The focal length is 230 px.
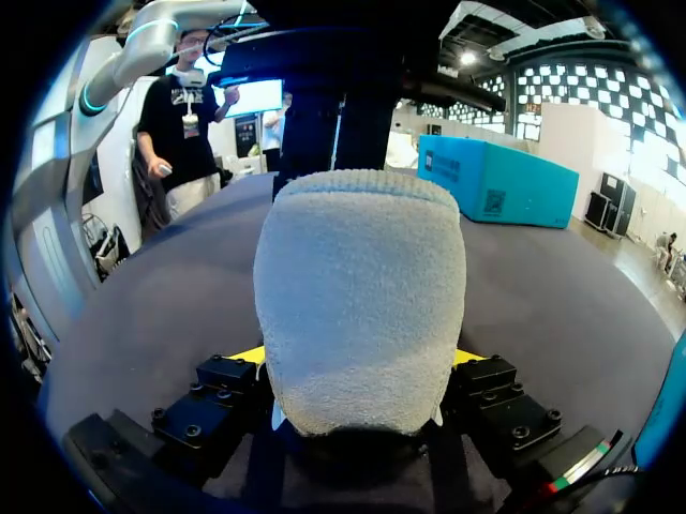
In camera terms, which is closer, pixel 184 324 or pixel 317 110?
pixel 317 110

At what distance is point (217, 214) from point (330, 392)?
0.48 m

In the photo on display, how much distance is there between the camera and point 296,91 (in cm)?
6.7

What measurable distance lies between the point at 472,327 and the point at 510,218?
0.980 feet

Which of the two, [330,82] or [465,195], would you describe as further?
[465,195]

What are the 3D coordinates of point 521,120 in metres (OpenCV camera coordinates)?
(4.459, -3.907, 3.994)

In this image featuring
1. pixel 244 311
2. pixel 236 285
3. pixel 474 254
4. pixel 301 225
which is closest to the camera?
pixel 301 225

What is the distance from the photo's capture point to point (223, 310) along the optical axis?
17.5cm

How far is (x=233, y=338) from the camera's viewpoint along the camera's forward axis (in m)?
0.15

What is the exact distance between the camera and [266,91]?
1311 mm

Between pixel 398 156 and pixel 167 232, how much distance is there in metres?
2.13

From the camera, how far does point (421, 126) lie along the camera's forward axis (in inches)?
220.53

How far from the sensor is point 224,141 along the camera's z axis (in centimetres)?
332.2

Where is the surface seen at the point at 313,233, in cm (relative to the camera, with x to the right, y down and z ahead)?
(-1.0, -0.7, 5.2)

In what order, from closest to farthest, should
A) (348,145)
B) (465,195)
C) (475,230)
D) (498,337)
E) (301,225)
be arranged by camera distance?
1. (301,225)
2. (348,145)
3. (498,337)
4. (475,230)
5. (465,195)

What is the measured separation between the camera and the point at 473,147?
1.022ft

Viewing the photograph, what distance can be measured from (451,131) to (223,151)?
5900mm

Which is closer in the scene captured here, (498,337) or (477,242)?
(498,337)

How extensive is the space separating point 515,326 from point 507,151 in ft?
0.95

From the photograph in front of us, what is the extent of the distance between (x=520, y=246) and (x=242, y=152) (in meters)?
5.00

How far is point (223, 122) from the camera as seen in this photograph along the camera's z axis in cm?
314.9

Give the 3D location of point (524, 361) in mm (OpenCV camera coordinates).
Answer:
(126, 74, 124)

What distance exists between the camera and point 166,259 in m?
0.25
